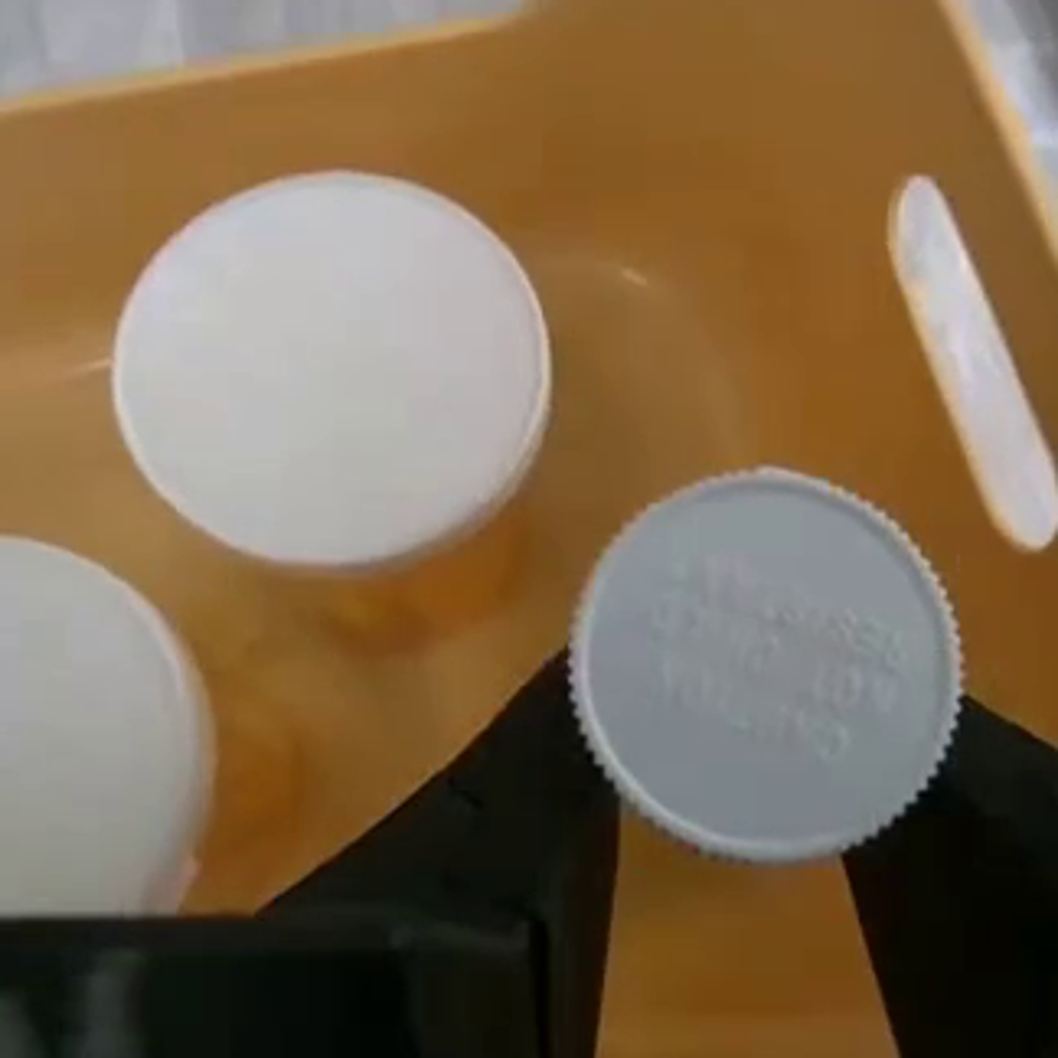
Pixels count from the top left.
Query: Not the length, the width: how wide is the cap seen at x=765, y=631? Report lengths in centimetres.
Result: 2.6 centimetres
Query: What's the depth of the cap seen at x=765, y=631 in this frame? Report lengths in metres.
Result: 0.070 metres
